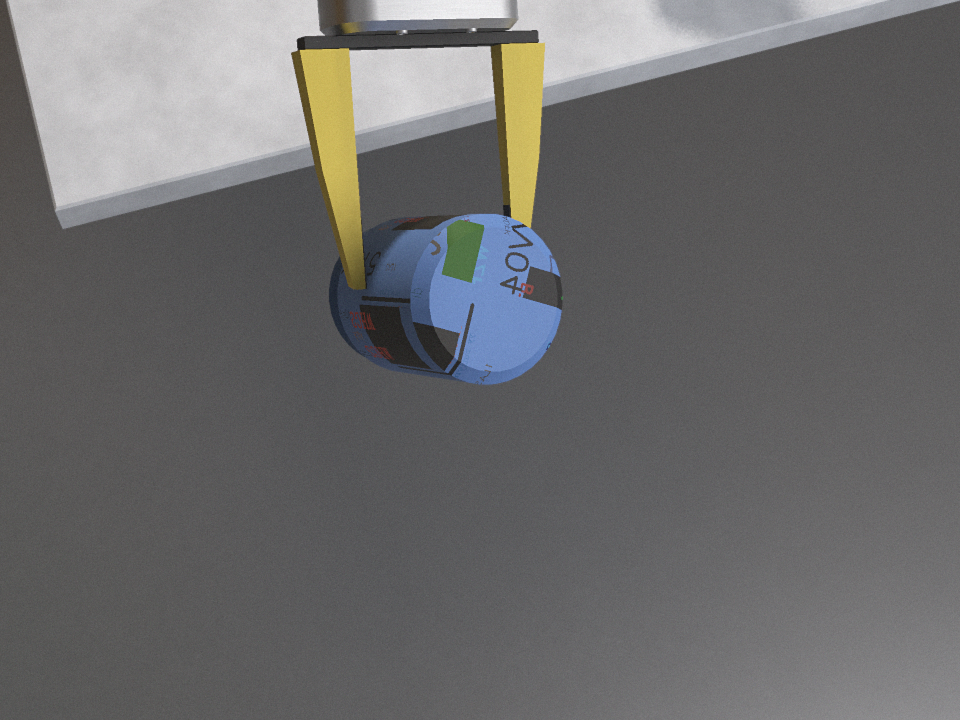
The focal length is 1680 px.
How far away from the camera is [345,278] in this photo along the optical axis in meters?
0.78

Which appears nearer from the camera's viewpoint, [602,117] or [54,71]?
[54,71]

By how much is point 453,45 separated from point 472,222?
0.09 meters

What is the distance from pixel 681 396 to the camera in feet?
6.90

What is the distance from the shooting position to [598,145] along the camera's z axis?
88.54 inches

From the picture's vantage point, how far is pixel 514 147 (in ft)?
2.56

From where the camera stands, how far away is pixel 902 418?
6.871 feet

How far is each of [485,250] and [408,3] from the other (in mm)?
114

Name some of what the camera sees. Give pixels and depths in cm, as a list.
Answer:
- jar (451, 298): 71.4 cm

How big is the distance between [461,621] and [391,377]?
325 mm

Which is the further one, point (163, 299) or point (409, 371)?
point (163, 299)

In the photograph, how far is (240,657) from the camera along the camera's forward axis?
77.15 inches

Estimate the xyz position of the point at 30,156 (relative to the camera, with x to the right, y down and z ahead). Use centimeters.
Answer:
(-59.6, -27.0, 223.0)

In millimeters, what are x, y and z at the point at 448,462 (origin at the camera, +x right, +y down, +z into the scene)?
(-39, 126, 2062)

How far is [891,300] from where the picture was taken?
2.16 m

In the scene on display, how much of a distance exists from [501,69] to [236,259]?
1.43 meters

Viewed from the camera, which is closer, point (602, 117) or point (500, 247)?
point (500, 247)

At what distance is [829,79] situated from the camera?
2.30 meters
